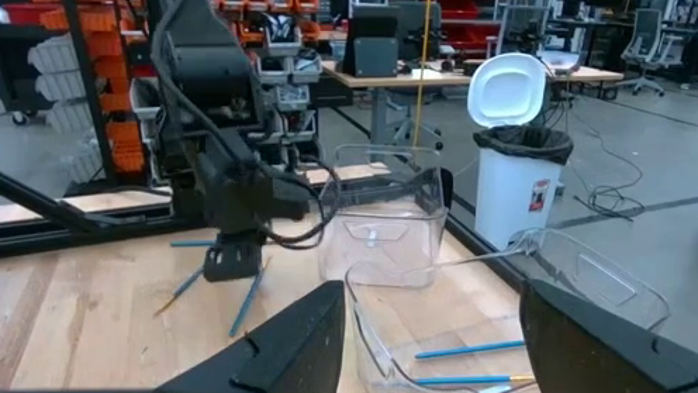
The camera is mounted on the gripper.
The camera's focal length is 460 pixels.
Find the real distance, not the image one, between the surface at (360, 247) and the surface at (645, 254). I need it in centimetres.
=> 227.1 cm
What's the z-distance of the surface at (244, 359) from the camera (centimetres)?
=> 6.7 cm
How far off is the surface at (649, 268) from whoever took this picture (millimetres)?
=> 2110 mm
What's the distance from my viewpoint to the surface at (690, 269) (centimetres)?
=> 209.0 cm
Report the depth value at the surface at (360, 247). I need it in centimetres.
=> 57.6 cm
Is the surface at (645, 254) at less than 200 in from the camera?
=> Yes
